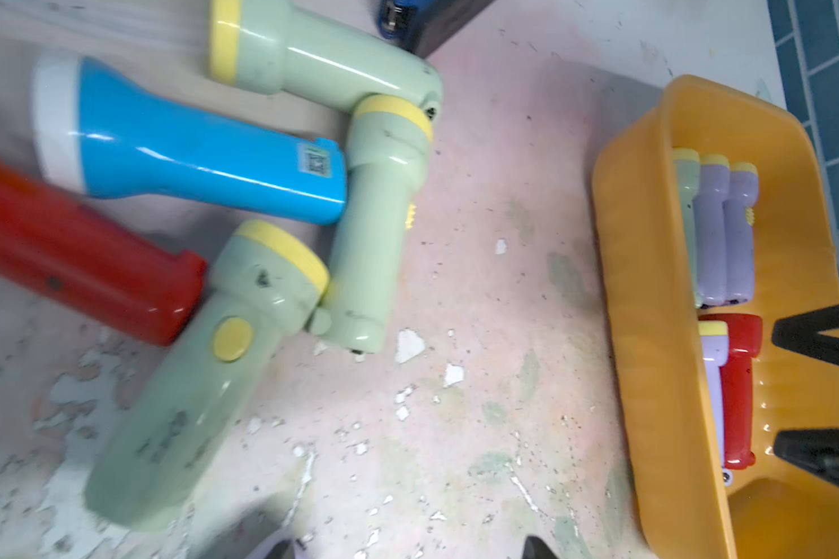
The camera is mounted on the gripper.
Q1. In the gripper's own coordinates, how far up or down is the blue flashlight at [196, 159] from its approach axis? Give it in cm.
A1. The TCP, moving up or down in the gripper frame to center on the blue flashlight at [196, 159], needs to go 7.5 cm up.

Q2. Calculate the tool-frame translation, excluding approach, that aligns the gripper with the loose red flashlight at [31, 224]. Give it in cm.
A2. Go 12.9 cm to the left and 5.9 cm up.

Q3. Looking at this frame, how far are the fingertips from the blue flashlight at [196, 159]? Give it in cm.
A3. 15.7 cm away.

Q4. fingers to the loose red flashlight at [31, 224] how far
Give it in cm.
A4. Close to 15.8 cm.

